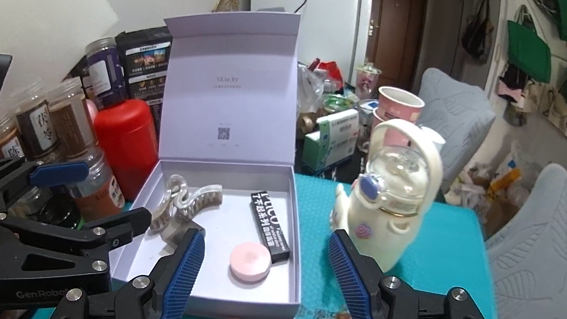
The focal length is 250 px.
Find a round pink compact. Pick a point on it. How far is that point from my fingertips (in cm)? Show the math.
Where the fingertips would meet: pixel (269, 234), depth ~ 12.9 cm
Round pink compact: pixel (250, 260), depth ~ 27.7 cm
Ahead = object depth - fingertip depth = 27.7 - 12.9 = 14.8 cm
Right of the fingertips ~ -2.1 cm
Down from the fingertips ~ 7.5 cm
Distance = sqrt(ahead**2 + right**2 + down**2) = sqrt(14.8**2 + (-2.1)**2 + 7.5**2) = 16.7 cm
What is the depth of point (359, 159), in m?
0.515
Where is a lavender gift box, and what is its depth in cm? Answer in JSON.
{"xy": [208, 298], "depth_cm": 20.5}
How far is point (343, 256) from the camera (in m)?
0.098
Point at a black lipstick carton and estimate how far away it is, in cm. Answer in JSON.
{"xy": [270, 226], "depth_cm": 32.3}
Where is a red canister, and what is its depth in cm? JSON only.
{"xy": [126, 138], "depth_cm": 31.8}
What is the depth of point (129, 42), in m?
0.348
